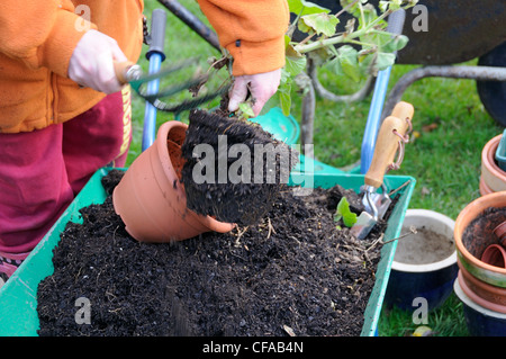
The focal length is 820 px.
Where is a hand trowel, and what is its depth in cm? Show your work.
Position in the image: (381, 167)
Opposite edges: (360, 239), (403, 101)
Apparent size = sqrt((403 - 360)^2 + (239 - 101)^2) = 145 px
Physical size ≈ 24.6 cm
Depth = focal length * physical size / apparent size = 820 * 24.6 / 145 = 139.1 cm
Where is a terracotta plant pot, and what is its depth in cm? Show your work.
Position in the image: (160, 194)
Opposite edges: (160, 126), (166, 241)
Apparent size = sqrt((166 - 160)^2 + (241 - 126)^2) = 115 px
Physical size ≈ 17.6 cm
Depth = focal length * physical size / apparent size = 820 * 17.6 / 115 = 125.5 cm
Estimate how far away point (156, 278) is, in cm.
123.0
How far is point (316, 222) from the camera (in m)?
1.359
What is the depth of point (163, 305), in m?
1.189
